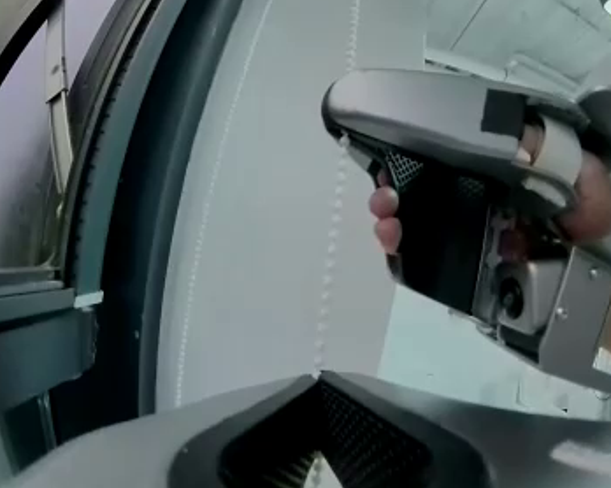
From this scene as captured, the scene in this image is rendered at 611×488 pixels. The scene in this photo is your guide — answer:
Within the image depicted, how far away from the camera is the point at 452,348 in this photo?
168.4 centimetres

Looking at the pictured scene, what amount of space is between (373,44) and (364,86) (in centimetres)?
23.3

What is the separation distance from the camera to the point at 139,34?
0.588ft

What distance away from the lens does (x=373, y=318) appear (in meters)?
0.242

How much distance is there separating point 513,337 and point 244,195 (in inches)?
9.13

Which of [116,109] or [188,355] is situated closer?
[116,109]

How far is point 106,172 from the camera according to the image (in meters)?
0.184

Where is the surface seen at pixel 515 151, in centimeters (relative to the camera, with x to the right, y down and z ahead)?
(7.2, -3.2, 7.4)

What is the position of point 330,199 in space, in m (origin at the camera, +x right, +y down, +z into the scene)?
(0.024, -0.042, 0.247)

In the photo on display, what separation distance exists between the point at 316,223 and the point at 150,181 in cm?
15.7

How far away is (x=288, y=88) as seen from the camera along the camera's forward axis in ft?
0.832

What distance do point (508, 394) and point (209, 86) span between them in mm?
2466

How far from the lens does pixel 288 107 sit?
25.3 cm

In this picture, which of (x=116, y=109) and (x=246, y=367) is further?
(x=246, y=367)

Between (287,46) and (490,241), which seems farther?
(287,46)

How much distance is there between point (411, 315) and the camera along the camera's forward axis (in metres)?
1.719

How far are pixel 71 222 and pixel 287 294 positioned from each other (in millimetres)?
197

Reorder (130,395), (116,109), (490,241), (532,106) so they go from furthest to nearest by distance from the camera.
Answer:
1. (130,395)
2. (116,109)
3. (490,241)
4. (532,106)

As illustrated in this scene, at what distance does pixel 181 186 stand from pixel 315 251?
0.477 ft

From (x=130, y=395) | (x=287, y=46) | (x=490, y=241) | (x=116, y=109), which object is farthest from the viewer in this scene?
(x=287, y=46)

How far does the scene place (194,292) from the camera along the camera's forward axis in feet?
0.809

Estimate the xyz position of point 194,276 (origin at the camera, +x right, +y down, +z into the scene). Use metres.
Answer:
(-0.109, 0.032, 0.247)

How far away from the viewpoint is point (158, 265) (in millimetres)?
229
